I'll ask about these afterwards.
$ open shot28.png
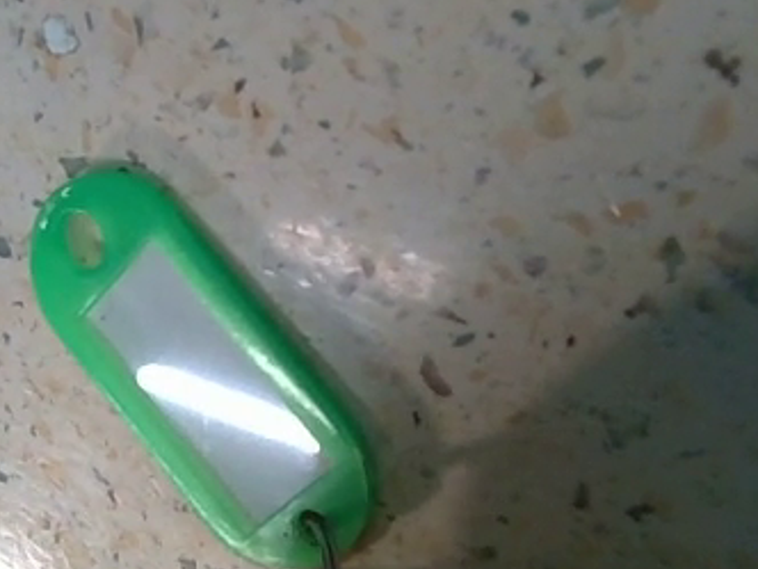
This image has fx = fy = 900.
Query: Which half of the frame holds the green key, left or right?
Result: Left
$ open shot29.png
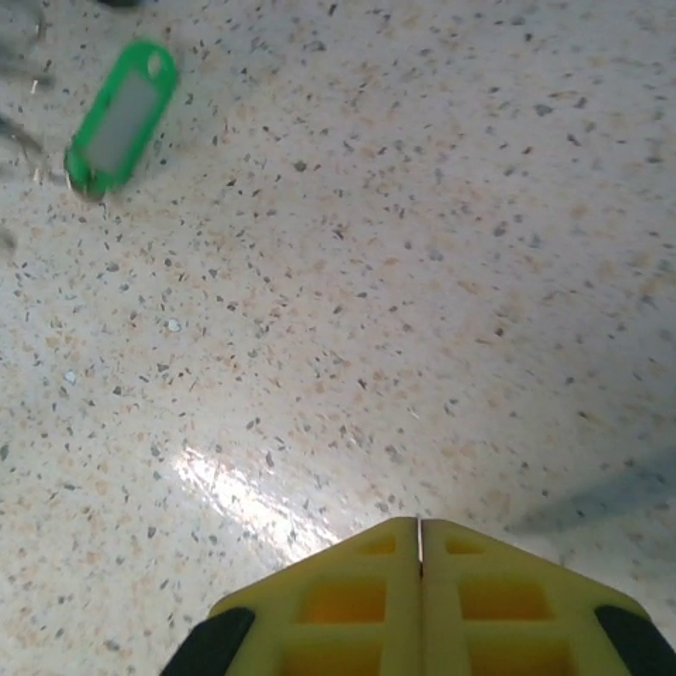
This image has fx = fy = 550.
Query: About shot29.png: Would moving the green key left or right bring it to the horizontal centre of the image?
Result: Right
